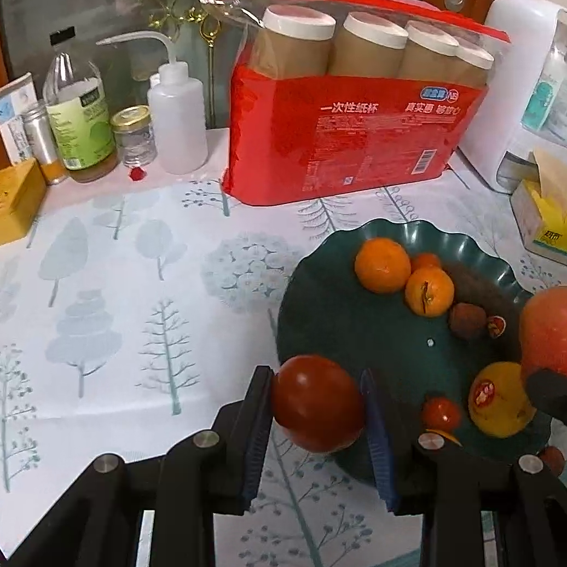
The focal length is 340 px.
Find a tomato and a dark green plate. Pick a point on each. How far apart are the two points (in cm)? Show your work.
Tomato: pixel (316, 399), depth ≈ 9.9 cm
Dark green plate: pixel (328, 314), depth ≈ 25.4 cm
Difference across the image ≈ 1.9 cm
Depth difference = 25.4 - 9.9 = 15.5 cm
Straight-line distance = sqrt(difference across the image^2 + depth difference^2) = sqrt(1.9^2 + 15.5^2) = 15.6 cm
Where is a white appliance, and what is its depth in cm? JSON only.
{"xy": [565, 92], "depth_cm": 32.9}
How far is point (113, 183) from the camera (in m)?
0.334
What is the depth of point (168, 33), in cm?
31.9
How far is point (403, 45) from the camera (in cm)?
21.7
